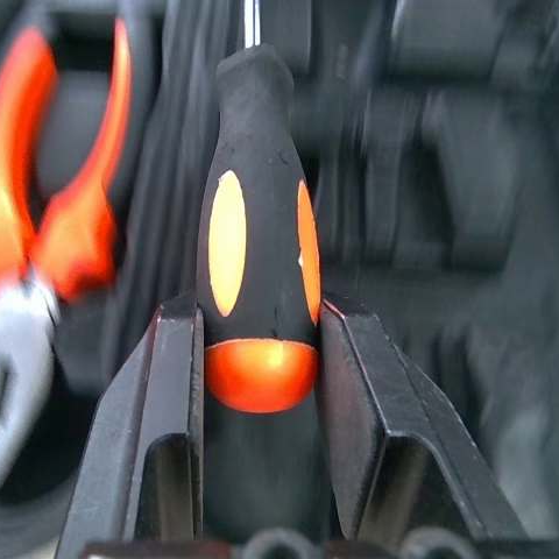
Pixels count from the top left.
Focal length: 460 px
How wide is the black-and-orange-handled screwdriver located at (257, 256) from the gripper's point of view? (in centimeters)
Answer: 2.4 centimetres.
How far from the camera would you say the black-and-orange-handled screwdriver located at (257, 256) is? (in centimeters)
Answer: 8.5 centimetres.
